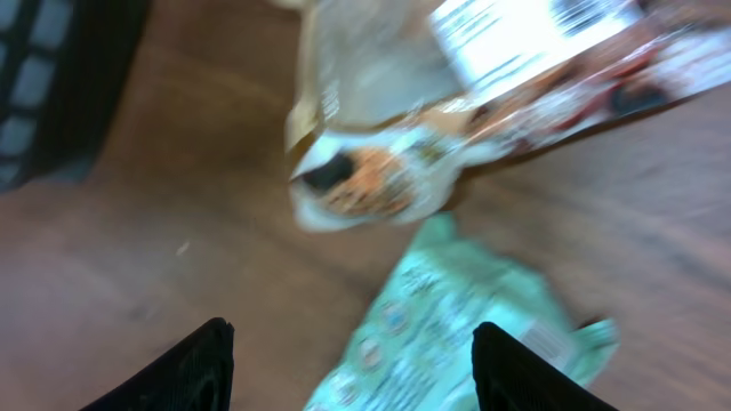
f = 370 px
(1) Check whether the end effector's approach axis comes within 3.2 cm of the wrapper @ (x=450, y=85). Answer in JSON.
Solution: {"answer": false}
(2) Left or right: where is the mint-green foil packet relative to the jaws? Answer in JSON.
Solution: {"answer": "right"}
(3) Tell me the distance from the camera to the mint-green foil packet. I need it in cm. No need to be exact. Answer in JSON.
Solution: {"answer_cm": 14}
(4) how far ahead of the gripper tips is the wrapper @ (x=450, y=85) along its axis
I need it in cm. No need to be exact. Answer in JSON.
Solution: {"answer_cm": 6}
